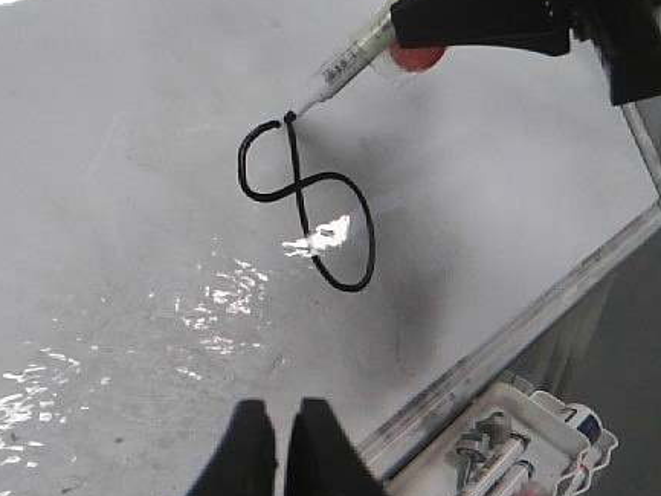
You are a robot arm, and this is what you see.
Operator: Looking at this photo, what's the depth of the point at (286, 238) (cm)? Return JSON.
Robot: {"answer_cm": 36.2}
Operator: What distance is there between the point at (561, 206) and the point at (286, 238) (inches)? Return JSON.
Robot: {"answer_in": 9.9}
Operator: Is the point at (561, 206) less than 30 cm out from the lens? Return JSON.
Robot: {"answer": false}
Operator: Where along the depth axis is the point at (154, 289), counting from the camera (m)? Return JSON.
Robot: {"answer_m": 0.308}
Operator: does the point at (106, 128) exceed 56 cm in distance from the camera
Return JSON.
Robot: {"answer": false}
